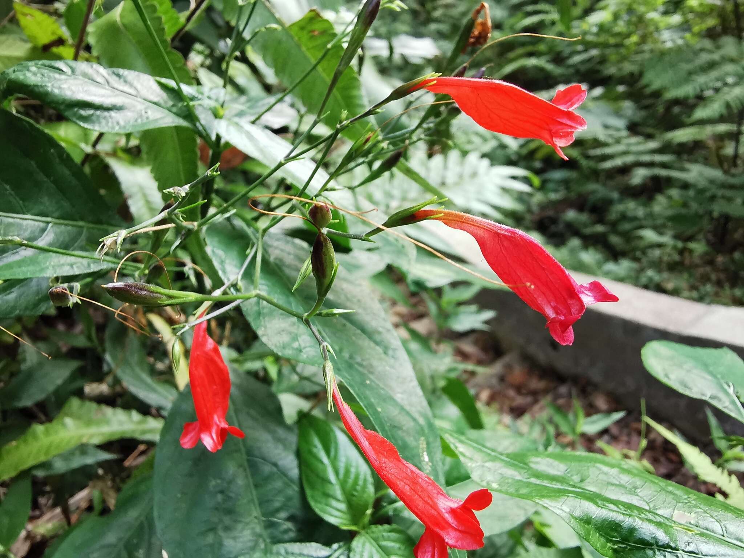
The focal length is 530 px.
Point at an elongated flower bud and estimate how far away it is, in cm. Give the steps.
Location: (146, 294)
Endpoints: (103, 288), (192, 298)
Apparent span = sqrt((192 - 103)^2 + (298 - 288)^2) = 90 px
Actual span: about 1.7 cm
Depth = focal length * actual span / apparent span = 530 * 1.7 / 90 = 10.0 cm
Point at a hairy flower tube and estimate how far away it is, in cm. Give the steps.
Location: (528, 271)
Endpoints: (423, 209), (583, 312)
Apparent span = sqrt((583 - 423)^2 + (312 - 209)^2) = 190 px
Actual span: about 4.2 cm
Depth = focal length * actual span / apparent span = 530 * 4.2 / 190 = 11.7 cm
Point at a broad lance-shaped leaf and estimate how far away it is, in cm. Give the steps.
Location: (344, 332)
Endpoints: (221, 222), (442, 477)
Apparent span = sqrt((442 - 221)^2 + (477 - 222)^2) = 337 px
Actual span: about 8.5 cm
Depth = focal length * actual span / apparent span = 530 * 8.5 / 337 = 13.4 cm
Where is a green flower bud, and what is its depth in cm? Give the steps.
Location: (323, 264)
Endpoints: (322, 233), (324, 295)
Apparent span = sqrt((324 - 322)^2 + (295 - 233)^2) = 62 px
Actual span: about 1.3 cm
Depth = focal length * actual span / apparent span = 530 * 1.3 / 62 = 11.1 cm
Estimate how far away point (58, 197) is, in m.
0.143
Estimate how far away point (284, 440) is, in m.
0.160
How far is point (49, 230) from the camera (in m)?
0.138
